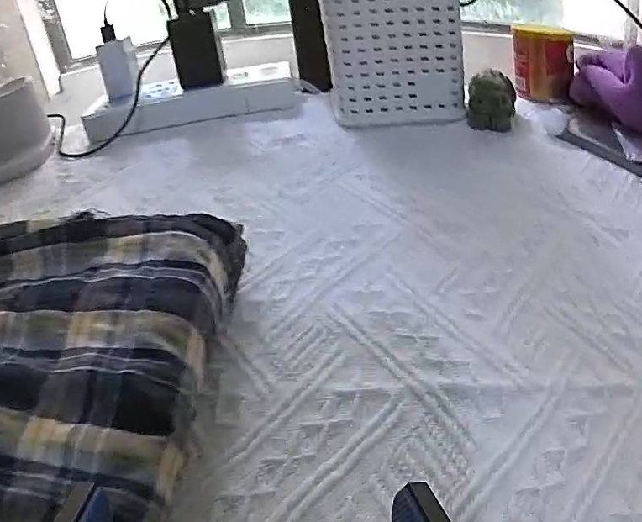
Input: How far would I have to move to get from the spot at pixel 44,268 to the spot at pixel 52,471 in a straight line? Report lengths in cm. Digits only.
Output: 9.5
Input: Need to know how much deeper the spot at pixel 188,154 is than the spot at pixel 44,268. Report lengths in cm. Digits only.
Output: 17.9
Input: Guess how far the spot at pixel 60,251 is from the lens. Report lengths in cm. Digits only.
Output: 19.4
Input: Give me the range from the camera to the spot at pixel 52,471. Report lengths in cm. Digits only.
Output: 12.3
